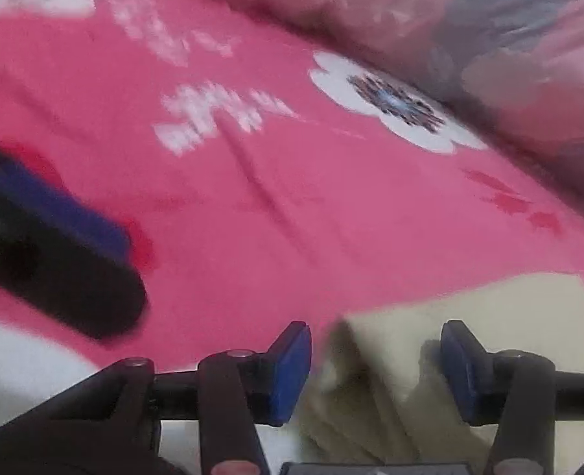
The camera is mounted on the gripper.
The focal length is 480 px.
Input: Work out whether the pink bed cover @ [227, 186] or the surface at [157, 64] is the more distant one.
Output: The surface at [157, 64]
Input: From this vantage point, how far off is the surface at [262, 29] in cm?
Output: 63.3cm
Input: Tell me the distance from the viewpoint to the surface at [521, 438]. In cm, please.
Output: 6.0cm
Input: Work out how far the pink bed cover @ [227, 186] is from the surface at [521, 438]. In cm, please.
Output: 24.4cm
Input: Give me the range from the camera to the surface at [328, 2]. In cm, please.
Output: 63.1cm
